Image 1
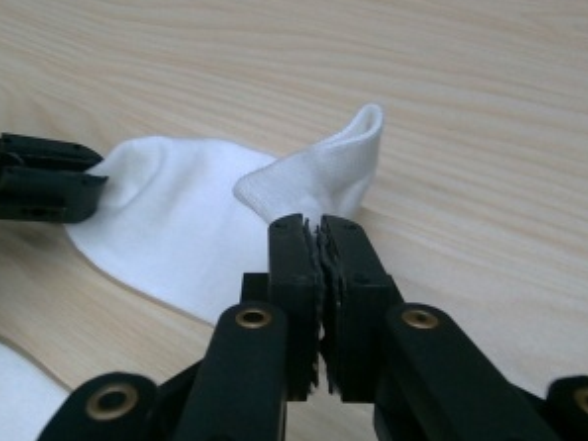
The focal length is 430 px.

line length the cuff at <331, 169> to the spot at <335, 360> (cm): 7.5
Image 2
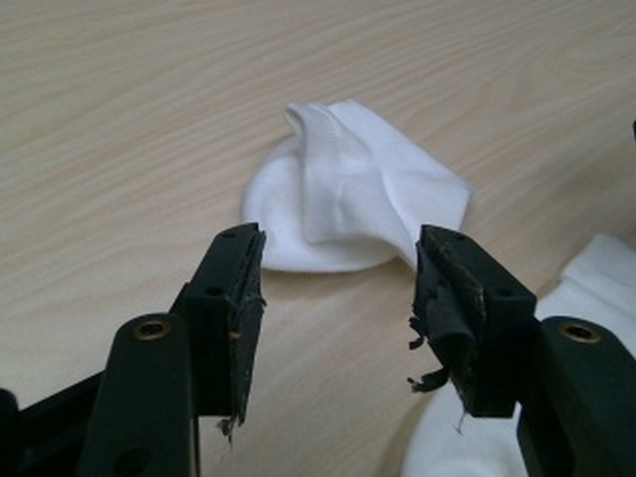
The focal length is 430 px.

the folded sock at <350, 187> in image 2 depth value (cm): 17.2
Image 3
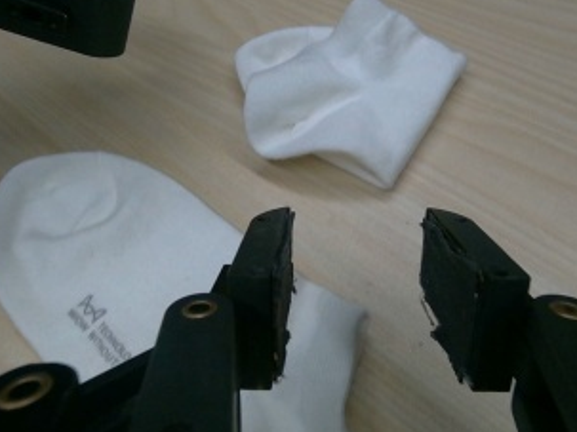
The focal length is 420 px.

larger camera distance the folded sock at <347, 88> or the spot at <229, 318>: folded sock at <347, 88>
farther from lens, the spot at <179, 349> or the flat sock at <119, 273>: flat sock at <119, 273>
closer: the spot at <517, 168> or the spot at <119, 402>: spot at <119, 402>
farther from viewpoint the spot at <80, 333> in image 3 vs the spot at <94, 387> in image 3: spot at <80, 333> in image 3
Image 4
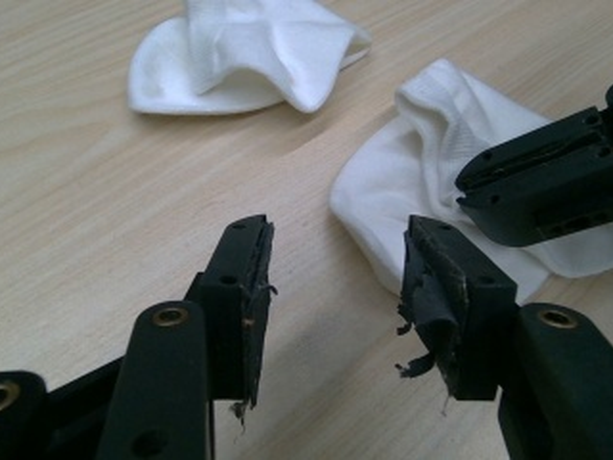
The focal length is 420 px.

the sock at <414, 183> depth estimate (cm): 14.8
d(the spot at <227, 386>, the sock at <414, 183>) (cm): 10.4
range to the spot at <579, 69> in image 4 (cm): 20.0
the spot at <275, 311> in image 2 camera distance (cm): 16.2
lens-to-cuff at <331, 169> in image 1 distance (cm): 13.9
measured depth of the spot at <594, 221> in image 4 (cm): 10.6
